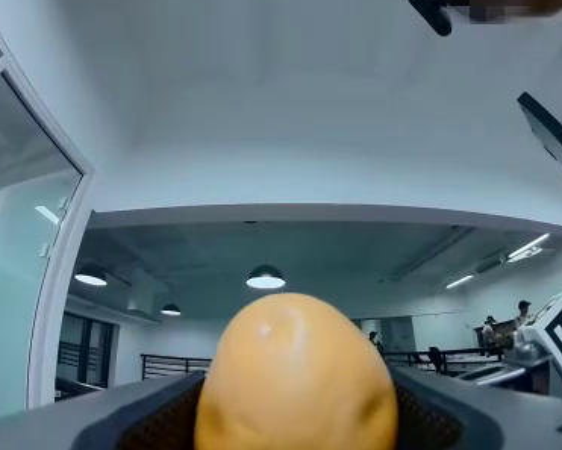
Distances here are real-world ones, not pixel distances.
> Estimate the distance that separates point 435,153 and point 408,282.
approx. 6.51 m
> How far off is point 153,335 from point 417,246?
approx. 8.15 m
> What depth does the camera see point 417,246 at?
approx. 5.15 m
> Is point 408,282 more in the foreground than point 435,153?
no
